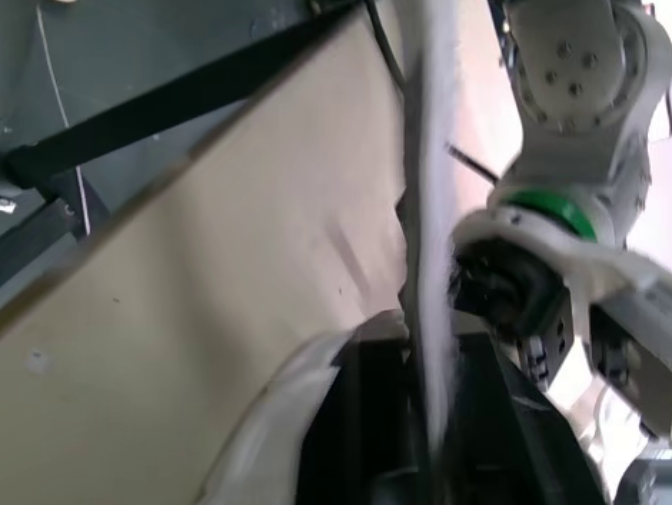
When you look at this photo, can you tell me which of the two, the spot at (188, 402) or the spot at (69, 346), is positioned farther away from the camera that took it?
the spot at (188, 402)

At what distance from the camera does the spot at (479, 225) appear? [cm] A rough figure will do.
21 cm

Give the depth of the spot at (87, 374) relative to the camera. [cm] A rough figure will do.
15 cm

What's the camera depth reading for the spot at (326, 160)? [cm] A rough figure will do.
27 cm

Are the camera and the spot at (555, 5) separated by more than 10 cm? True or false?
true

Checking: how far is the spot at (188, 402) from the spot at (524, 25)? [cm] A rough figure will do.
19 cm

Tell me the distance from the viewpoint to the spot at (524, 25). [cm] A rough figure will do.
22 cm

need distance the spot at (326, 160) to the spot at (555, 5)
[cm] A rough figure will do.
11 cm

